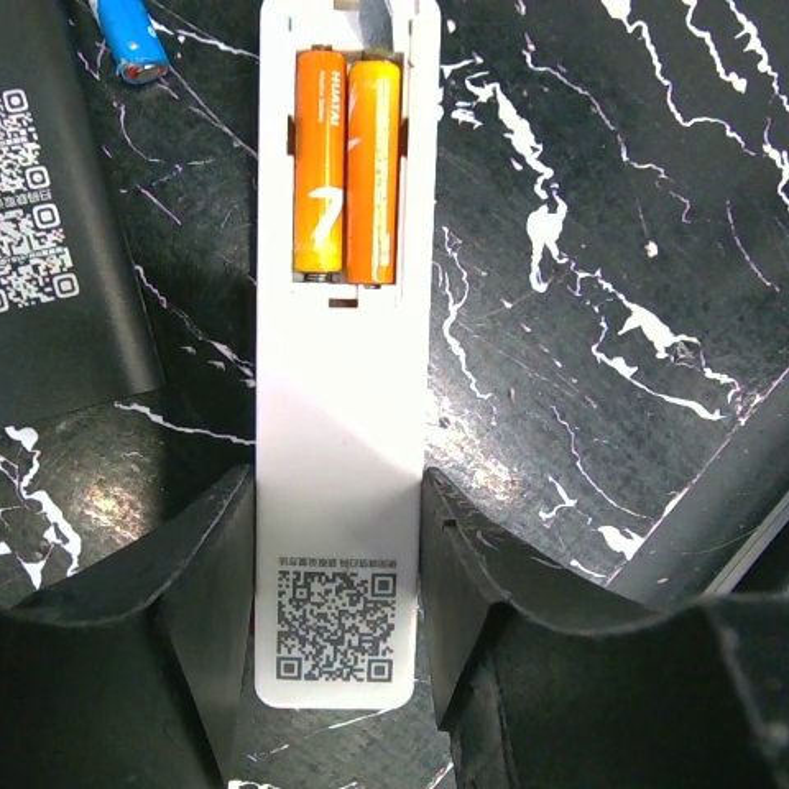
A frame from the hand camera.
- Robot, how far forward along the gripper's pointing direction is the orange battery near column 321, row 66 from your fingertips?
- Looks like 48 mm.
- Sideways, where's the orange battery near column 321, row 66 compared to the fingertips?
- For the orange battery near column 321, row 66: 3 mm left.
